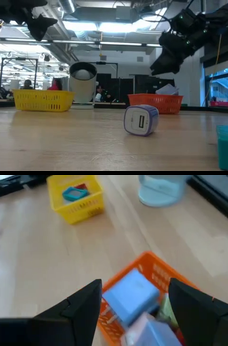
- which one is more distant the spot at (130, 195) or the spot at (62, 207)
= spot at (130, 195)
- Depth reading at the pale blue block near (130, 294) in metres? Leave out the unit.
= 0.180
- What's the 3D distance the spot at (168, 220) to the pale blue block near (130, 294) in metres? Leave out the unit.
= 0.198
- I need to know: is the spot at (98, 248) over 0.6 m from the camera?
= No.
- i need the depth for the spot at (226, 196)
Report lengths in metres. Leave out the unit.
= 0.283
- How much extra depth does the spot at (77, 189) have over the spot at (168, 220) in metres? Leave out the unit.
= 0.074
- Quick one: depth of the spot at (97, 224) in metres? Leave out the unit.
= 0.346
